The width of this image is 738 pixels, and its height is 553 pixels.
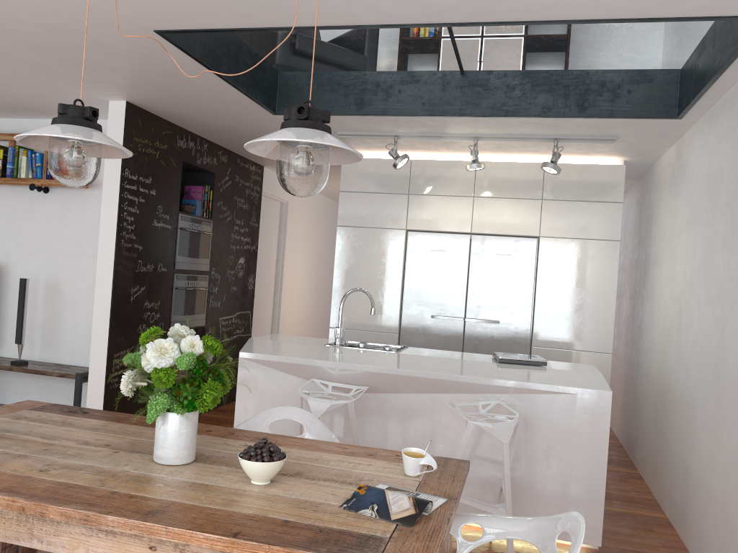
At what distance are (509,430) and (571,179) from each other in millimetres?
2790

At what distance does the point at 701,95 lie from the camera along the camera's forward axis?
3.48 meters

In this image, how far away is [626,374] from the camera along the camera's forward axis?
5972 millimetres

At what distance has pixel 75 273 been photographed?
206 inches

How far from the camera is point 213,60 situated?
12.0 ft

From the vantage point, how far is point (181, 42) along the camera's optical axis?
333 centimetres

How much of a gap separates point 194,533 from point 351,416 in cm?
195

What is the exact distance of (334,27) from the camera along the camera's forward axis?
115 inches

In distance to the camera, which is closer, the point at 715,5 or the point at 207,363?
the point at 207,363

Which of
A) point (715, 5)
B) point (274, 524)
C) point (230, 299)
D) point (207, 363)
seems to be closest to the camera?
point (274, 524)

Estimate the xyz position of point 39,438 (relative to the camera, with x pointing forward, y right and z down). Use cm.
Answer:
(221, -114, 56)

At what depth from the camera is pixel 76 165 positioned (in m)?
2.13

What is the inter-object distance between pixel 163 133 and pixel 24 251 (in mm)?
1608

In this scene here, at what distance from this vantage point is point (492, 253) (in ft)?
17.8

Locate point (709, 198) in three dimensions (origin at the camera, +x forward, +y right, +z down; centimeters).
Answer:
(362, 193, -44)

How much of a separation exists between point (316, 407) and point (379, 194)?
267cm

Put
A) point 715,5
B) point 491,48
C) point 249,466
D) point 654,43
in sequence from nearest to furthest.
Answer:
point 249,466, point 715,5, point 654,43, point 491,48

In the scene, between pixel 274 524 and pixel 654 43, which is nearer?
pixel 274 524

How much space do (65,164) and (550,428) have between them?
105 inches

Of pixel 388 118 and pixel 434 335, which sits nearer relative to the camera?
pixel 388 118

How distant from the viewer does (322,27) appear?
293 cm

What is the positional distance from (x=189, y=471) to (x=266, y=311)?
5.60 metres

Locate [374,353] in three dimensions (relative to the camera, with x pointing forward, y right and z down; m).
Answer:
(4.06, 0.03, 0.49)
